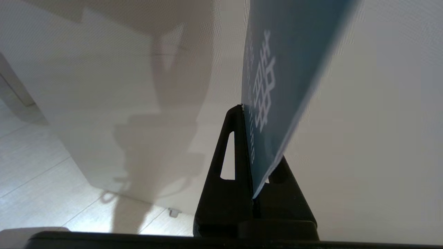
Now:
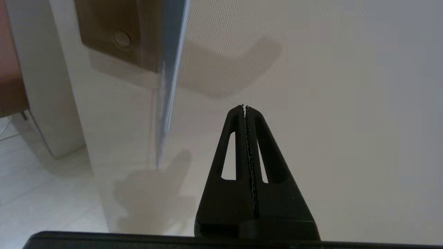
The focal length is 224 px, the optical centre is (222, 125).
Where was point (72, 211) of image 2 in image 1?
[48, 159]
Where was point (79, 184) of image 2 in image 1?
[53, 132]
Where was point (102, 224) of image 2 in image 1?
[80, 172]
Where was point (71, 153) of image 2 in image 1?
hidden
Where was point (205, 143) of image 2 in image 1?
[144, 96]
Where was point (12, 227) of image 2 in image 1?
out of view
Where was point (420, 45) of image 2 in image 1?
out of view
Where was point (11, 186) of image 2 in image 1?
out of view
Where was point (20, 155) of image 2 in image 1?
out of view
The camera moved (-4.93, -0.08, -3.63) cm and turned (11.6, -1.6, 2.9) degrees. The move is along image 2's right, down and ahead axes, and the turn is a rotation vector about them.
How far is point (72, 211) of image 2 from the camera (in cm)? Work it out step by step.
Match in image 1: (48, 159)
Lens distortion: small
With the camera's turn undone = (48, 159) rotated by (-11.6, 1.6, -2.9) degrees = (51, 215)
Disparity in x = 51 − 72 = -21 px
Pixels from centre = 51 − 222 = -171 px
Depth = (focal length × move right − pixels from centre × move ahead) ÷ disparity = (224 × (-4.93) − (-171) × (-3.63)) ÷ (-21) = (-1104.32 − 620.73) ÷ (-21) = -1725.05 ÷ (-21) = 82.1 cm
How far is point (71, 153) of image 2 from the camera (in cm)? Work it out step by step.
Match in image 1: hidden, so can't triangulate
Estimated depth ≈ 93.5 cm
